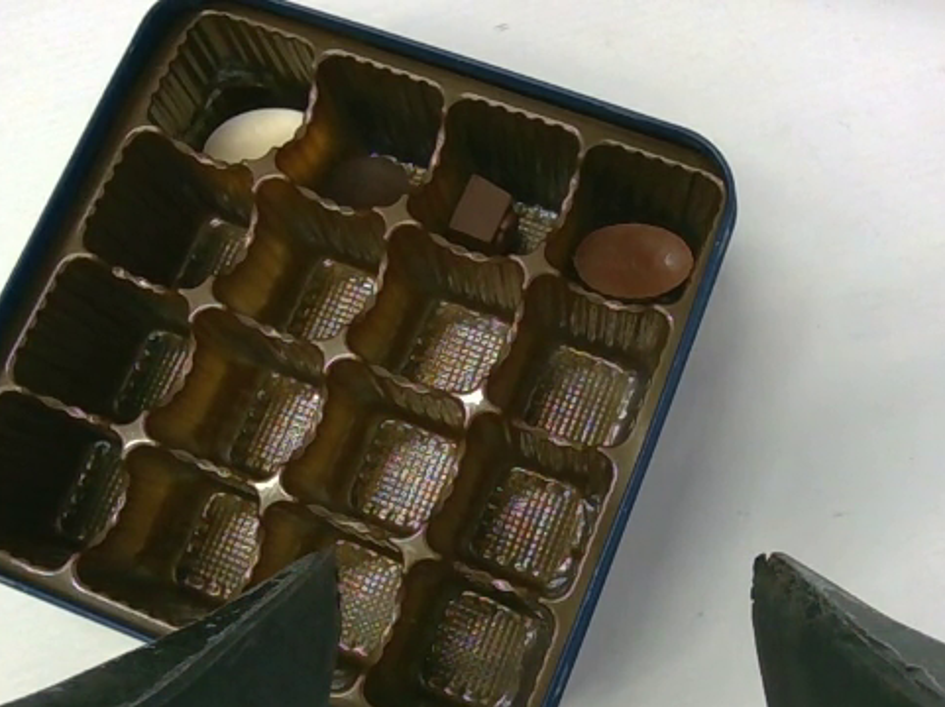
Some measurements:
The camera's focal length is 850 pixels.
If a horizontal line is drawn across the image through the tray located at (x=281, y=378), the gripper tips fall below it.
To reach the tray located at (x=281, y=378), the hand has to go left.
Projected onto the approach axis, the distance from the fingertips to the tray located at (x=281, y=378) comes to 12.0 centimetres.
